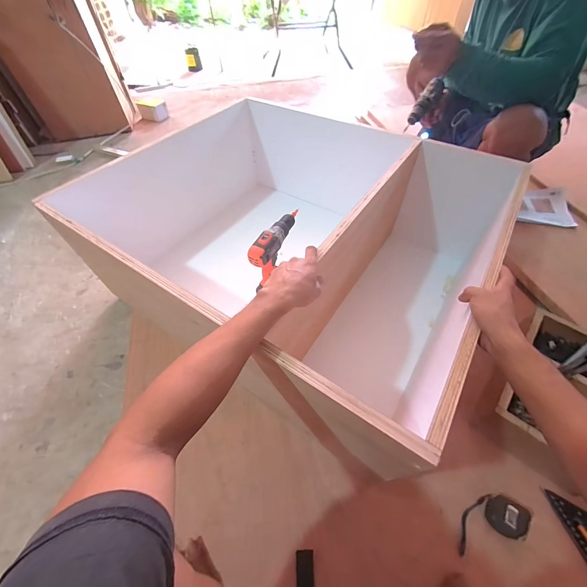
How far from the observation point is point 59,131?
1.563 meters

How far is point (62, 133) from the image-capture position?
1579 mm

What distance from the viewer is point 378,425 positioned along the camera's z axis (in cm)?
34.0

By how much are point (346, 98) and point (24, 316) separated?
2.201m

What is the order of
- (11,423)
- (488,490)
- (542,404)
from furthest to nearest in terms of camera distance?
(11,423), (488,490), (542,404)

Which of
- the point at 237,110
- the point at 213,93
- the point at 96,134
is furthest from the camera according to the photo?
the point at 213,93

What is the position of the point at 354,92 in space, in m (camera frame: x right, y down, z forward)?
(0.448, -1.465, 2.016)

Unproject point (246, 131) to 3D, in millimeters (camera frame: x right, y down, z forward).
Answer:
(-183, -636, 1081)

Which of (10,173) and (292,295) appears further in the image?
(10,173)

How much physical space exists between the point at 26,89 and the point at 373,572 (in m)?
2.349

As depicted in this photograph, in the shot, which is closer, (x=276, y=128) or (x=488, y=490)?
(x=488, y=490)

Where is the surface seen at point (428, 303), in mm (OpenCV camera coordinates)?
(427, 33, 876)

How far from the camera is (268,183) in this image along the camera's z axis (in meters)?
1.217

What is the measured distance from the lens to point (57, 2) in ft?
4.026

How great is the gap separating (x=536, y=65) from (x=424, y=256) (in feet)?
1.764

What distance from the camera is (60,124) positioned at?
1548mm

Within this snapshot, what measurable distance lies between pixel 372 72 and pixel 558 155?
1454 mm

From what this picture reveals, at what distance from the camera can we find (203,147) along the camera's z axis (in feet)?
3.372

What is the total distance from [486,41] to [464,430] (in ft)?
3.715

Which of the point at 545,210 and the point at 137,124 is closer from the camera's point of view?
the point at 545,210

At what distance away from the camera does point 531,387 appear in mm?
343

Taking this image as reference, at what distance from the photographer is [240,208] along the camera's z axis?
48.03 inches

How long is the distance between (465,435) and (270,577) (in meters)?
0.497
